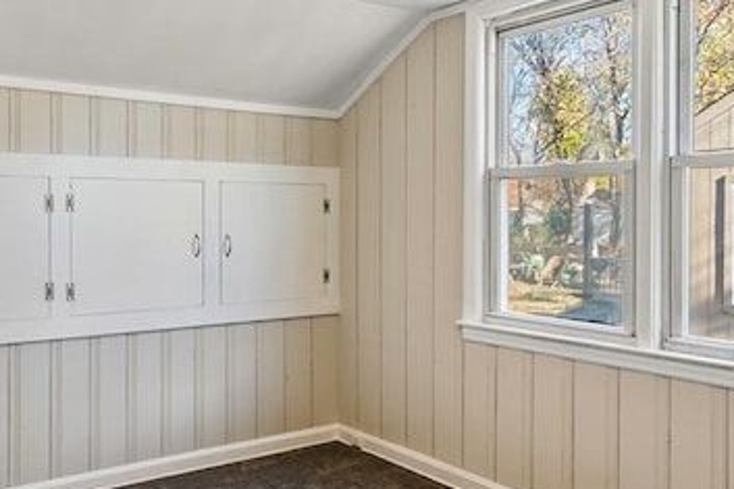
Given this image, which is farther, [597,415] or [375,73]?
[375,73]

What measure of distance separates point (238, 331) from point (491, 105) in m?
1.72

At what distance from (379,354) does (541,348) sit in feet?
3.33

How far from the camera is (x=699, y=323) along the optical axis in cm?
294

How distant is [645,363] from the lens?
117 inches

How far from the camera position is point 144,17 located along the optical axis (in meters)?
3.02

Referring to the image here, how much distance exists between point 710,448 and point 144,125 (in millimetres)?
2677

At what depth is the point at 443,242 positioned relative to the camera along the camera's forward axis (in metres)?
3.70

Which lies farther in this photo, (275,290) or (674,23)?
(275,290)

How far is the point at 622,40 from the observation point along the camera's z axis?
3127 mm

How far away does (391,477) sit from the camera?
3.73m

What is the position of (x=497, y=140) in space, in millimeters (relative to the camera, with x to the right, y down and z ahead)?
(594, -490, 3558)

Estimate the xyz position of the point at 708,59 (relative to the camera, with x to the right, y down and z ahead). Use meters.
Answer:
(1.22, -0.68, 2.88)

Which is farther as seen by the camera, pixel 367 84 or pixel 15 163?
pixel 367 84

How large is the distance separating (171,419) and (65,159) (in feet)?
4.58

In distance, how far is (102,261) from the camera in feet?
11.0

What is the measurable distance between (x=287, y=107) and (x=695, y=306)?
217cm

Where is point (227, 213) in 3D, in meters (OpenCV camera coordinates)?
(-0.74, -0.16, 3.81)

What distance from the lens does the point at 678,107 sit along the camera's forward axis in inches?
116

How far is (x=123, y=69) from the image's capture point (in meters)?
3.27

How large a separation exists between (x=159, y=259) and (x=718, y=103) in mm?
2445
